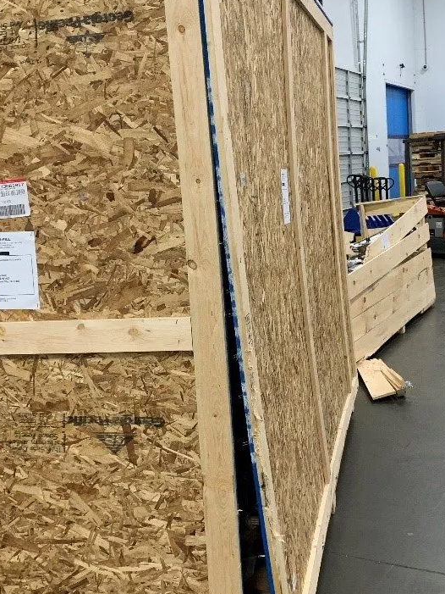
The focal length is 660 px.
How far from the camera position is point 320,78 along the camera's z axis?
409cm

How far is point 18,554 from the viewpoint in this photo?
2.24 m

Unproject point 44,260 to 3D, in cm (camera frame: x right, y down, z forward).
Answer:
(-55, -11, 206)

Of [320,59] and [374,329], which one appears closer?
[320,59]

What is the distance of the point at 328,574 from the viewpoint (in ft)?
9.67

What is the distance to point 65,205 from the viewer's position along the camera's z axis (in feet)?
6.60

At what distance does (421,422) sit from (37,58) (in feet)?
11.5

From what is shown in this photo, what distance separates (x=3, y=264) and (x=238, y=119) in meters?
0.86

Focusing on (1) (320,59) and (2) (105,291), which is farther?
(1) (320,59)

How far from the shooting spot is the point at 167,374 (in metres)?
2.00

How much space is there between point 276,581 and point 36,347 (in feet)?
3.39

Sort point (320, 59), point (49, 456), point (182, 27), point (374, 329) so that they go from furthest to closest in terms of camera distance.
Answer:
point (374, 329)
point (320, 59)
point (49, 456)
point (182, 27)

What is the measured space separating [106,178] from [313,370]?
1.51 m

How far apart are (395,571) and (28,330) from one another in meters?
1.95

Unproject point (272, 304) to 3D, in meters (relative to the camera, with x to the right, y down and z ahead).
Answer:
(0.18, 0.03, 2.38)

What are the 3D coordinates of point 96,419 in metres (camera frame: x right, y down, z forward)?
(-0.39, 0.38, 2.09)

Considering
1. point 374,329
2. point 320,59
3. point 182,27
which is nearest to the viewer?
point 182,27

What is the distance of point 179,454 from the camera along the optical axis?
2030 mm

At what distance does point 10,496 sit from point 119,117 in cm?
127

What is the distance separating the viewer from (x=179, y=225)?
191cm

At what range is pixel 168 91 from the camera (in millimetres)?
1848

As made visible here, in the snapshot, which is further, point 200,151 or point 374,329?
point 374,329

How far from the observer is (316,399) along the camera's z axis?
3.08m
